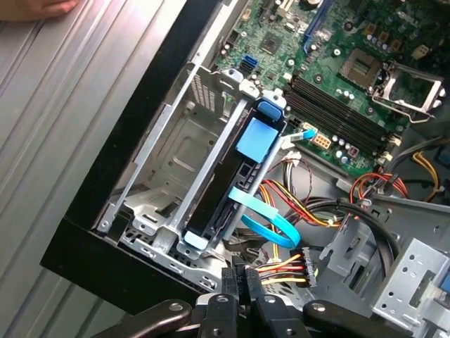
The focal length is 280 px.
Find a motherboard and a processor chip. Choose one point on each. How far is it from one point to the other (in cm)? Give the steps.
Motherboard: at (325, 51), depth ≈ 33.8 cm
Processor chip: at (361, 68), depth ≈ 33.9 cm
Gap in the image plane ≈ 4.9 cm
Depth gap = 33.9 - 33.8 = 0.1 cm
Distance = sqrt(gap in the image plane^2 + depth gap^2) = sqrt(4.9^2 + 0.1^2) = 4.9 cm
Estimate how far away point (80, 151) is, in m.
0.35
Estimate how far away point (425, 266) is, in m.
0.20
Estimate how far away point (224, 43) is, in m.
0.33
